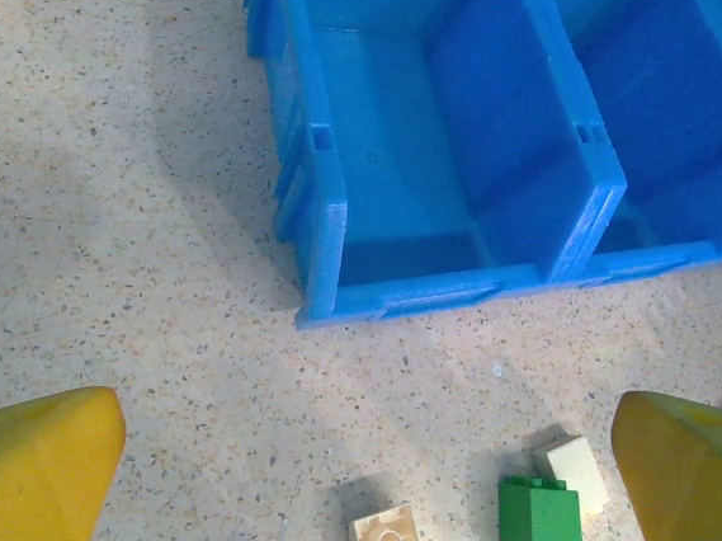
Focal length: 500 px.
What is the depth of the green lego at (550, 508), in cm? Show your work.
Physical size ≈ 4.3 cm
Opposite edges: (499, 508), (579, 508)
Apparent size = 579 − 499 = 80 px
Depth = focal length × physical size / apparent size = 500 × 4.3 / 80 = 26.9 cm
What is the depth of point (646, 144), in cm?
38.5
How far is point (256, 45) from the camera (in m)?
0.33
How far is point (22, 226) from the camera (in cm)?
26.4
